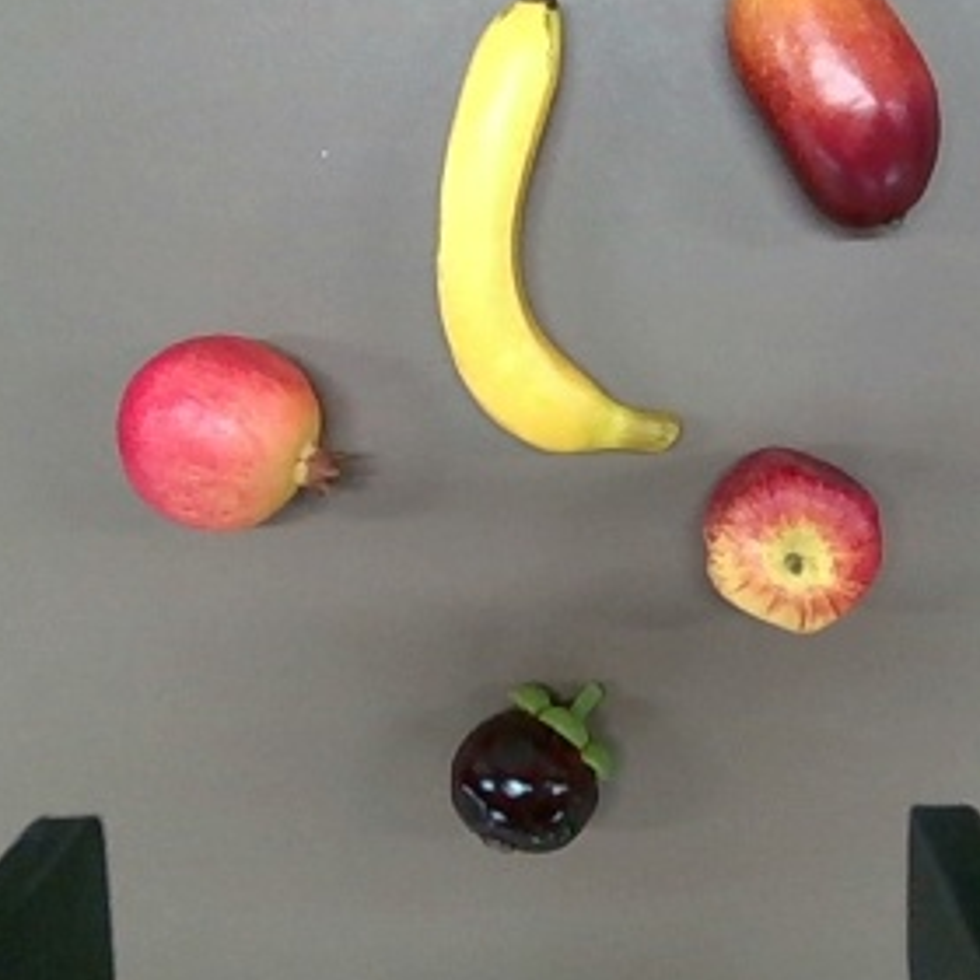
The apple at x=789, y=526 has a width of 6.9 cm.
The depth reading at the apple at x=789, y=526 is 51.2 cm.
